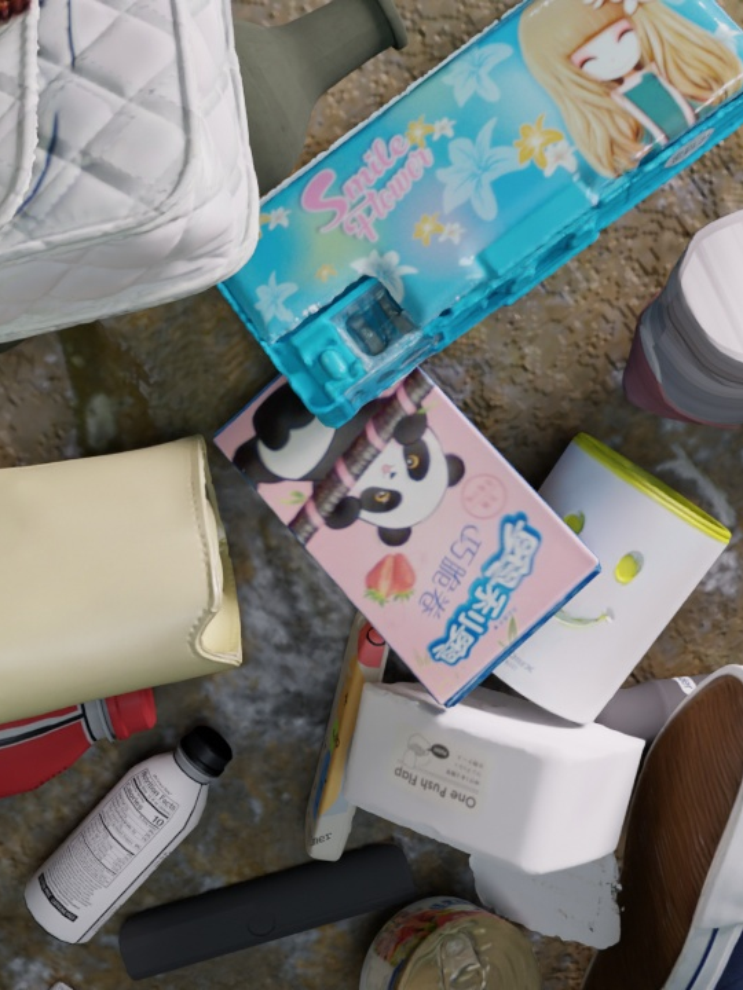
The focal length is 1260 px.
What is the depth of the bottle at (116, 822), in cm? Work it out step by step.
Opposite edges: (221, 735), (43, 927)
Physical span: about 12.2 cm
Apparent span = sqrt((221 - 43)^2 + (927 - 735)^2) = 262 px
Depth = focal length * physical span / apparent span = 1260 * 12.2 / 262 = 58.7 cm
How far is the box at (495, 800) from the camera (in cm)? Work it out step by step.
Opposite edges: (346, 766), (620, 836)
Physical span: about 13.2 cm
Apparent span = sqrt((620 - 346)^2 + (836 - 766)^2) = 283 px
Depth = focal length * physical span / apparent span = 1260 * 13.2 / 283 = 58.8 cm
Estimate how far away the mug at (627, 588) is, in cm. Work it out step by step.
Opposite edges: (657, 478), (516, 691)
Physical span: about 11.6 cm
Apparent span = sqrt((657 - 516)^2 + (691 - 478)^2) = 255 px
Depth = focal length * physical span / apparent span = 1260 * 11.6 / 255 = 57.3 cm
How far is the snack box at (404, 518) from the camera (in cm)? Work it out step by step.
Opposite edges: (275, 378), (512, 652)
Physical span: about 15.3 cm
Apparent span = sqrt((512 - 275)^2 + (652 - 378)^2) = 362 px
Depth = focal length * physical span / apparent span = 1260 * 15.3 / 362 = 53.3 cm
